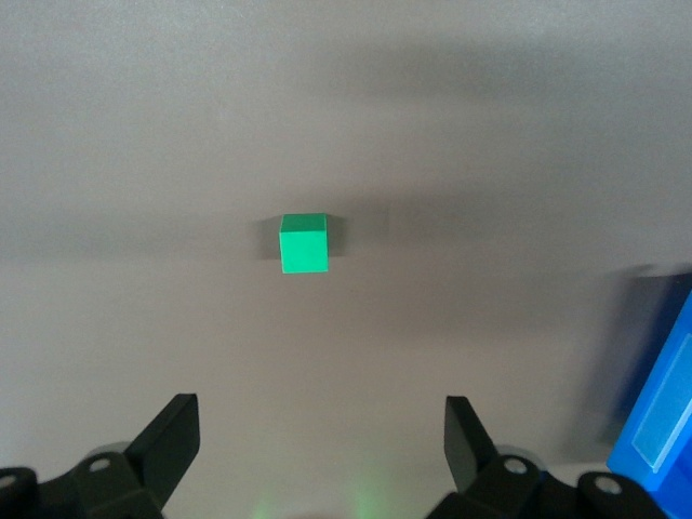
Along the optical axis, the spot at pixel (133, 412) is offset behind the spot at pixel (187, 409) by 27.7 centimeters.
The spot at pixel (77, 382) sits 39.5 centimeters from the camera.
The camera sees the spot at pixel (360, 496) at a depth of 49.7 centimeters.
